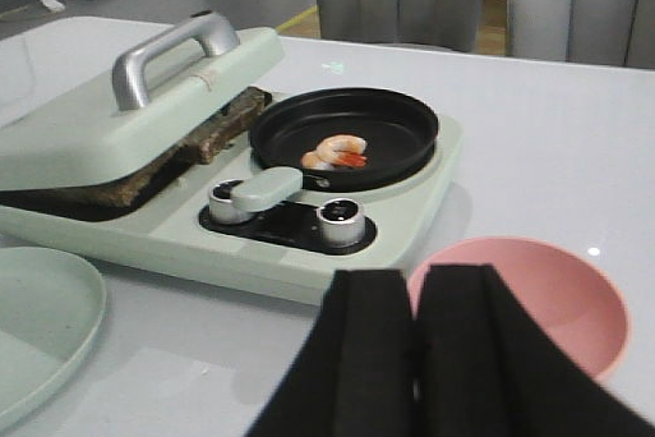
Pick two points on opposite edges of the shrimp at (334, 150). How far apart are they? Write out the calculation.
Physical size ≈ 4.0 cm
Edges: (316, 150), (364, 150)
Size in pixels = 364 - 316 = 48 px
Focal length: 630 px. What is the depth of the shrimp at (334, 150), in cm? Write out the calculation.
Distance = focal length * physical size / size in pixels = 630 * 4.0 / 48 = 52.5 cm
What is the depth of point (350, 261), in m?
0.410
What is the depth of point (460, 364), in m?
0.085
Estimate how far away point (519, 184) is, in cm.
60.4
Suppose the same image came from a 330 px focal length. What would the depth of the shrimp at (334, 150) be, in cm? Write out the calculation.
Distance = focal length * physical size / size in pixels = 330 * 4.0 / 48 = 27.5 cm
